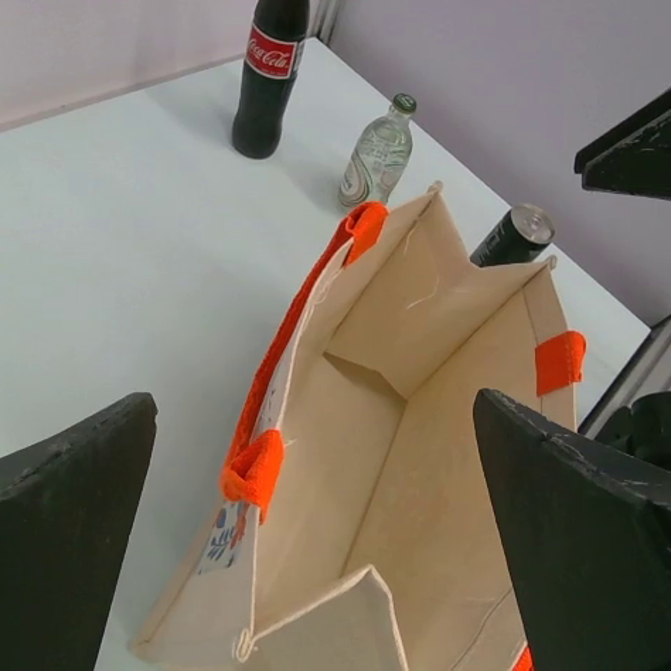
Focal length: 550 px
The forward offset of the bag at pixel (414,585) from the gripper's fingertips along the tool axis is 3.0 cm.
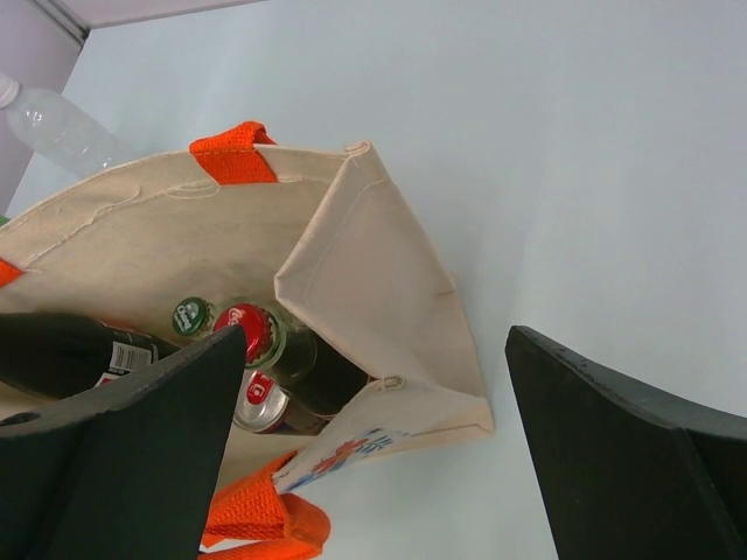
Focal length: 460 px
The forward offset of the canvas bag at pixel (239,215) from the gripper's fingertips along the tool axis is 13.3 cm.
